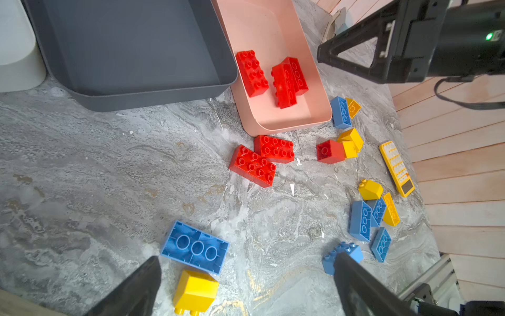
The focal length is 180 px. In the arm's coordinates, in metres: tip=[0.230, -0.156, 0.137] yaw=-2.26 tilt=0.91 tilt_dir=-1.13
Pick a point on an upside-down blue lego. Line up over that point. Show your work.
Upside-down blue lego: pixel (195, 248)
Spot straight below the gripper: (196, 247)
Error right in the image ≈ -0.001 m
Error up in the image ≈ -0.001 m
Image right, in the arm's axes = (cos(yaw), sin(yaw)) = (cos(-2.26), sin(-2.26)) = (-0.636, -0.772)
Image up, in the arm's axes = (-sin(yaw), cos(yaw)) = (0.772, -0.636)
Move = error right * image right + error up * image up = -0.001 * (-0.636, -0.772) + (-0.001) * (0.772, -0.636) = (0.000, 0.001) m
New position = tip + move = (0.230, -0.156) + (0.000, 0.001) = (0.230, -0.155) m
Length of the move = sqrt(0.000^2 + 0.001^2) = 0.001 m
Lined up already (within 0.02 m)? 0.001 < 0.02, so yes
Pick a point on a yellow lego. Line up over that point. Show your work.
Yellow lego: pixel (195, 291)
Spot straight below the gripper: (196, 247)
Error right in the image ≈ 0.000 m
Error up in the image ≈ -0.035 m
Image right, in the arm's axes = (cos(yaw), sin(yaw)) = (cos(-2.26), sin(-2.26)) = (-0.636, -0.772)
Image up, in the arm's axes = (-sin(yaw), cos(yaw)) = (0.772, -0.636)
Move = error right * image right + error up * image up = 0.000 * (-0.636, -0.772) + (-0.035) * (0.772, -0.636) = (-0.027, 0.022) m
New position = tip + move = (0.230, -0.156) + (-0.027, 0.022) = (0.203, -0.134) m
Length of the move = sqrt((-0.027)^2 + 0.022^2) = 0.035 m
Lined up already (within 0.02 m)? 0.035 >= 0.02, so no
